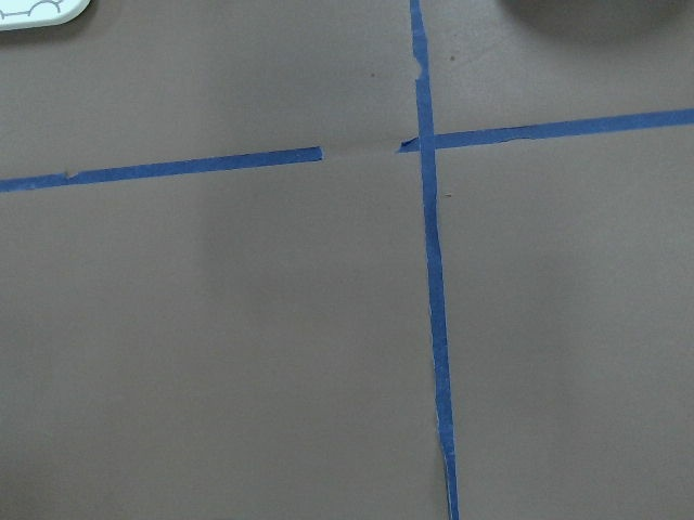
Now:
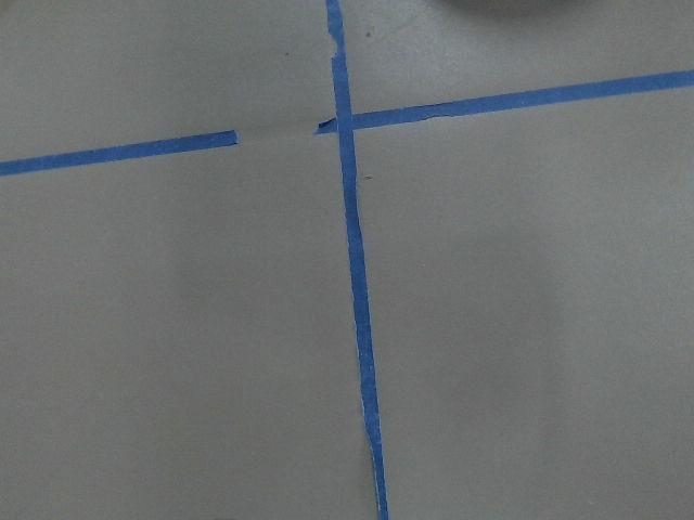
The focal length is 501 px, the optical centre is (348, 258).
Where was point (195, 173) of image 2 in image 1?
[281, 186]
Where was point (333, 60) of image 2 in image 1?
[417, 82]
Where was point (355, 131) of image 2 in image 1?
[436, 151]
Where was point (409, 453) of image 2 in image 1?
[481, 465]
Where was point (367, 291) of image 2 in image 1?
[444, 306]
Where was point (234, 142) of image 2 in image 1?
[319, 158]
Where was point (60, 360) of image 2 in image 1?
[146, 358]
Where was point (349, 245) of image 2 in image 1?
[428, 260]
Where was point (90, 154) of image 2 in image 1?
[181, 165]
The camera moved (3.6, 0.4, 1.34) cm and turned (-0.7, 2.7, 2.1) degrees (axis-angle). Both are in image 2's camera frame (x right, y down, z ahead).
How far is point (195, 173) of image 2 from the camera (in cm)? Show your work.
Match in image 1: (281, 186)
Lens distortion: small
With the camera's turn undone = (281, 186) rotated by (0.7, -2.7, -2.1) degrees = (254, 182)
Shift in x = 254 - 195 = 59 px
Pixels from centre = 254 - 348 = -94 px
Depth = (focal length * move right - pixels from centre * move ahead) / shift = (501 * 3.6 - (-94) * 1.34) / 59 = (1803.6 - (-125.96)) / 59 = 1929.56 / 59 = 32.7 cm
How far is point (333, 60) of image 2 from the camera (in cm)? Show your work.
Match in image 1: (417, 82)
Lens distortion: small
With the camera's turn undone = (417, 82) rotated by (0.7, -2.7, -2.1) degrees = (387, 74)
Shift in x = 387 - 333 = 54 px
Pixels from centre = 387 - 348 = 39 px
Depth = (focal length * move right - pixels from centre * move ahead) / shift = (501 * 3.6 - 39 * 1.34) / 54 = (1803.6 - 52.26) / 54 = 1751.34 / 54 = 32.4 cm
